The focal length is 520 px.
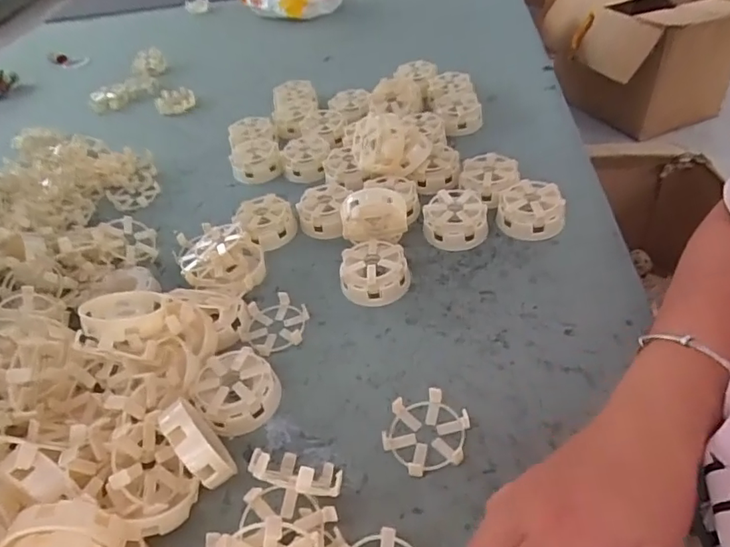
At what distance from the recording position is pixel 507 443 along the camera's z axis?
0.381 m

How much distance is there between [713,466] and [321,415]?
264 mm

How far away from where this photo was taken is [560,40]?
1794mm

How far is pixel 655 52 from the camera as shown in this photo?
150.4cm

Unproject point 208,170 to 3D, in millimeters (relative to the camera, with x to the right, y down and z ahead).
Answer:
(-210, -137, 706)

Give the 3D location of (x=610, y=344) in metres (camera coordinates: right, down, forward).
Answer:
(0.201, 0.058, 0.426)

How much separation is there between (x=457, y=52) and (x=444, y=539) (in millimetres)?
1170

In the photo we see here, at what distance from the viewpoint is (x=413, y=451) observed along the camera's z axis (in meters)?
0.385

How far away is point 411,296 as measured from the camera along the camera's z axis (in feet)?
1.631

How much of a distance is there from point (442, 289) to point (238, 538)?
0.926 feet

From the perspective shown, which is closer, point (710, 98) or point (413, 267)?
point (413, 267)

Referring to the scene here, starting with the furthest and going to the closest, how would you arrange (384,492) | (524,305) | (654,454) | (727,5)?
(727,5)
(524,305)
(384,492)
(654,454)

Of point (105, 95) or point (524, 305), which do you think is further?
point (105, 95)

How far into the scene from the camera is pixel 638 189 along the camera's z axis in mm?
1151

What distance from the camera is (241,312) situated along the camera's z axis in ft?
1.603

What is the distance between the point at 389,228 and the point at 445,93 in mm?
292

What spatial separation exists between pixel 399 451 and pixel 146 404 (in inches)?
7.35

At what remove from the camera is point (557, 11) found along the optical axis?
1.741 metres

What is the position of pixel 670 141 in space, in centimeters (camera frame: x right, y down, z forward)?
(117.4, -50.6, 199.3)

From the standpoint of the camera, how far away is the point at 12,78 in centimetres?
102.2

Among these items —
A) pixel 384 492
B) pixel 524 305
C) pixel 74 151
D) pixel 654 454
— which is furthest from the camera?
pixel 74 151

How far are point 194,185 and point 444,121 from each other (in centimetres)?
33.5

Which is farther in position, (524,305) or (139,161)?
(139,161)
